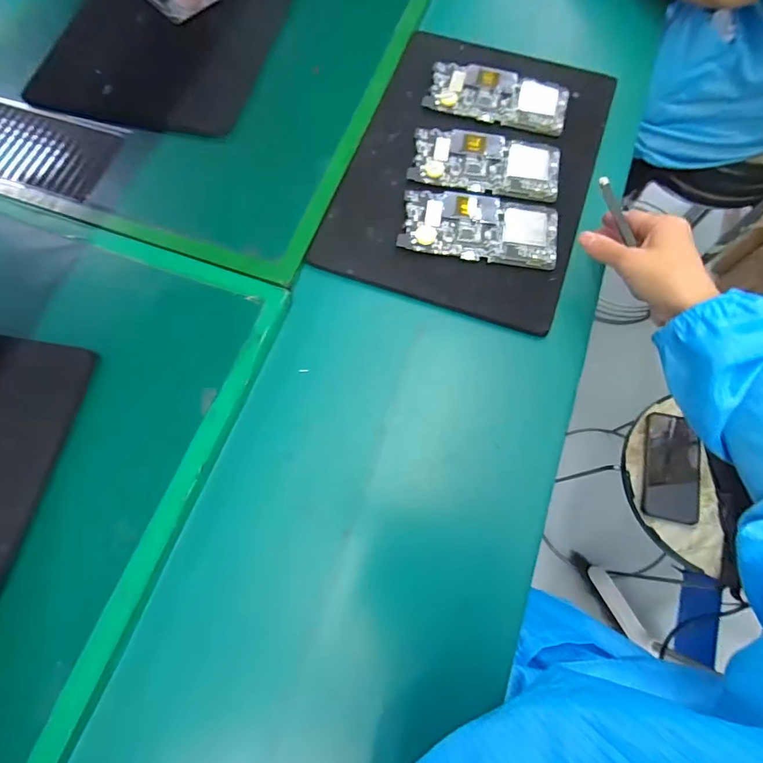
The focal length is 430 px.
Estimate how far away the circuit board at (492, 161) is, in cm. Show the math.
Edges: (414, 152), (559, 174)
Actual size ≈ 15.5 cm
Size in pixels = √((559 - 414)² + (174 - 152)²) = 147 px
Depth = focal length × actual size / size in pixels = 430 × 15.5 / 147 = 45.3 cm
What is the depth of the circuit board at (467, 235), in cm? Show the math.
Edges: (403, 219), (556, 241)
Actual size ≈ 15.7 cm
Size in pixels = √((556 - 403)² + (241 - 219)²) = 155 px
Depth = focal length × actual size / size in pixels = 430 × 15.7 / 155 = 43.6 cm
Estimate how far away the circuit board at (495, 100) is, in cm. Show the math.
Edges: (431, 83), (566, 111)
Actual size ≈ 15.6 cm
Size in pixels = √((566 - 431)² + (111 - 83)²) = 138 px
Depth = focal length × actual size / size in pixels = 430 × 15.6 / 138 = 48.6 cm
